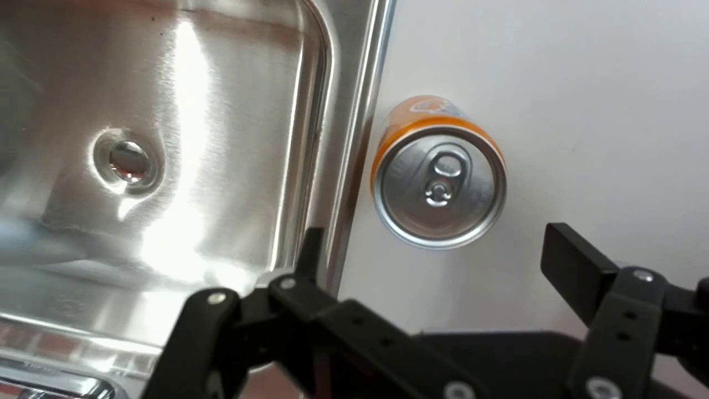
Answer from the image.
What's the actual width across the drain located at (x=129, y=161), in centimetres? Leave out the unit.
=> 4.3
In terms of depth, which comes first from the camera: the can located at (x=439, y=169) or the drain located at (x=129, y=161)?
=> can
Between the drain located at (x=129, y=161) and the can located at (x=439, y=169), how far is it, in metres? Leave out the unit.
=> 0.365
